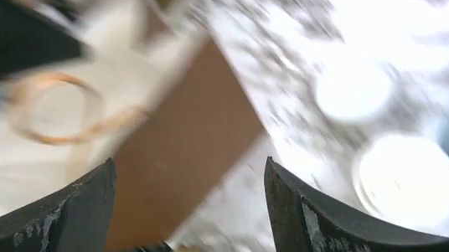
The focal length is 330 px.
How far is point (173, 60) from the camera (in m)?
0.237
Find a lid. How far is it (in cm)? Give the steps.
Pixel: (410, 178)
Opposite edges: (378, 210), (443, 151)
Span in pixels = sqrt((443 - 378)^2 + (210 - 151)^2) = 88 px
Real span: about 8.2 cm
Distance = focal length * real span / span in pixels = 330 * 8.2 / 88 = 30.7 cm
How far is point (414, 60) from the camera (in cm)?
42.1
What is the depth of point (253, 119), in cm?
38.7
